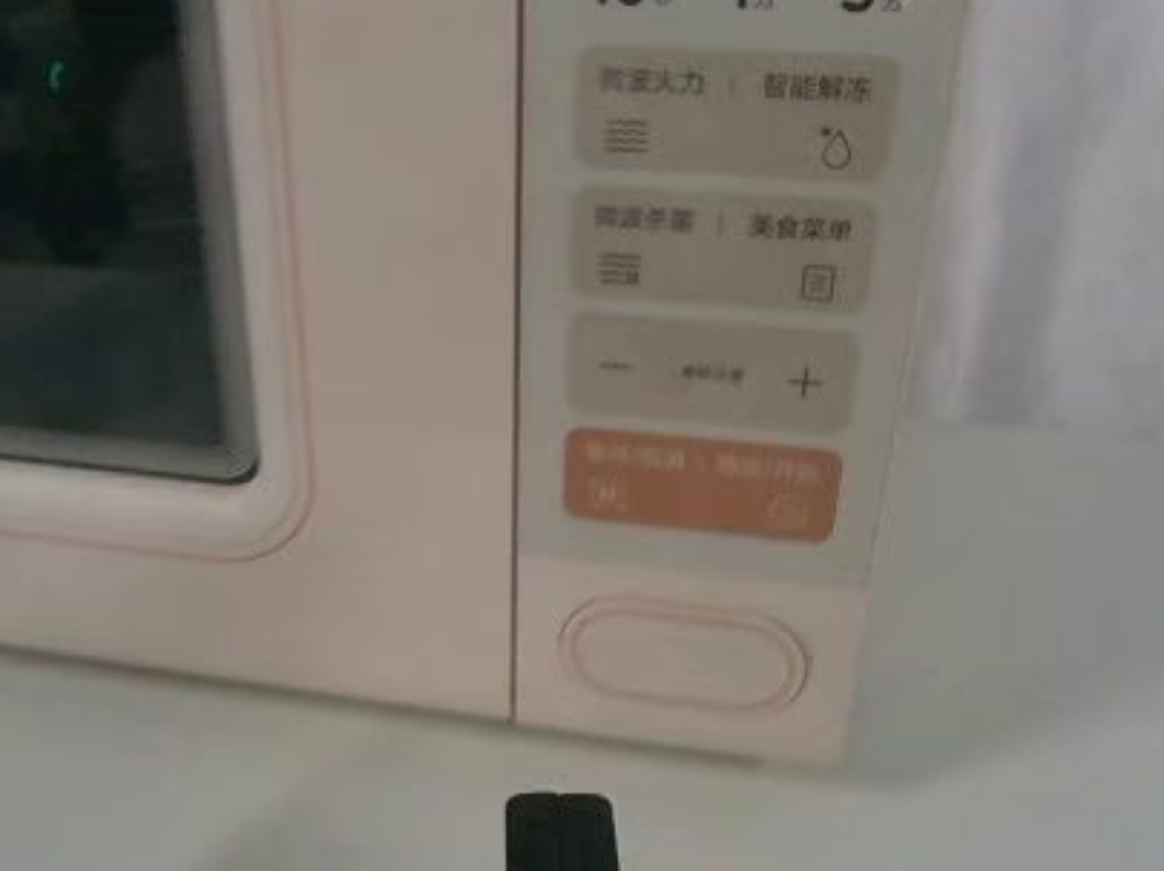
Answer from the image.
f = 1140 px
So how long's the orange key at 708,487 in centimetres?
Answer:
~5.8 cm
